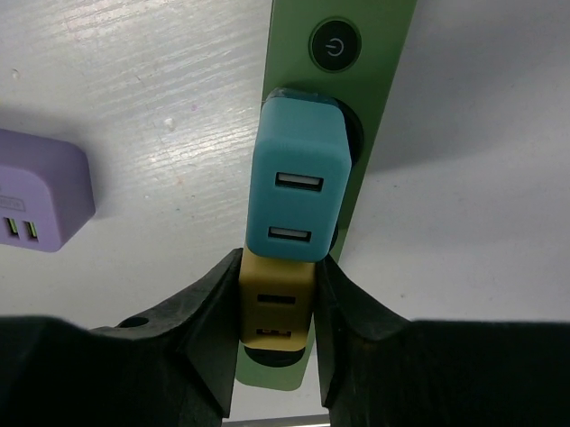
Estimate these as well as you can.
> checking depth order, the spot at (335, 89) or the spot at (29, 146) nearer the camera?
It looks like the spot at (335, 89) is nearer.
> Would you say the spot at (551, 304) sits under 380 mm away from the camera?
Yes
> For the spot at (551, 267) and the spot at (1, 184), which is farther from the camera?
It's the spot at (551, 267).
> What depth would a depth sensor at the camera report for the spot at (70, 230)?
About 181 mm from the camera.
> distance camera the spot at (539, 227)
Maybe 186 mm.
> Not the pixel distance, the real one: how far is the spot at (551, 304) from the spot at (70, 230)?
Roughly 285 mm in a straight line.
